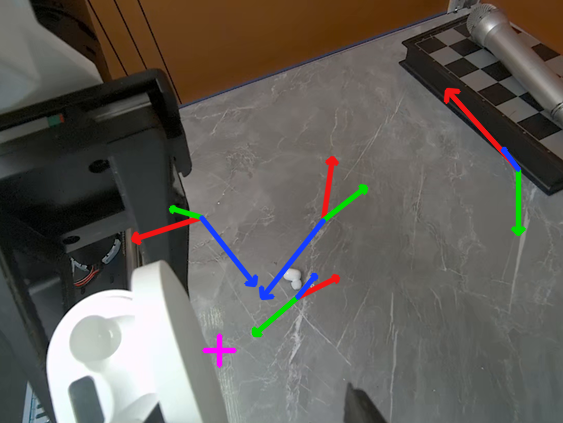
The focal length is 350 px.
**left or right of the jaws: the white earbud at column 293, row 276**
Right.

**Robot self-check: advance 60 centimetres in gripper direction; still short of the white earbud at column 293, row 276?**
Nope

